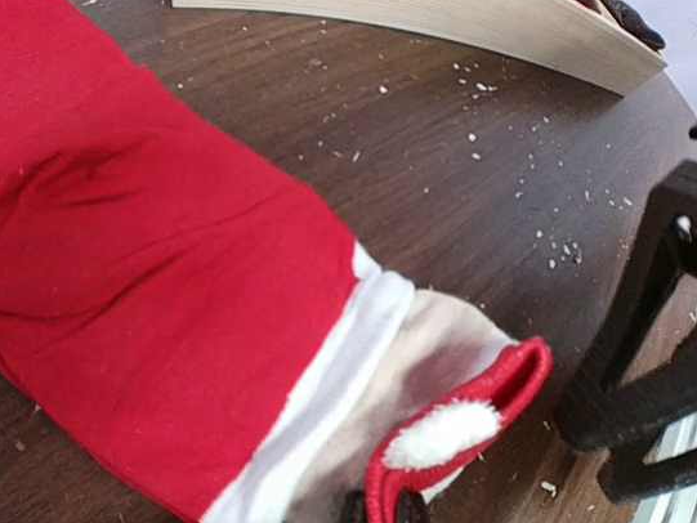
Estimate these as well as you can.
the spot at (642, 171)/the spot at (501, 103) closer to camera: spot at (501, 103)
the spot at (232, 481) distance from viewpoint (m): 0.077
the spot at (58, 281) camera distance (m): 0.075
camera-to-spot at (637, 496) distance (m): 0.097
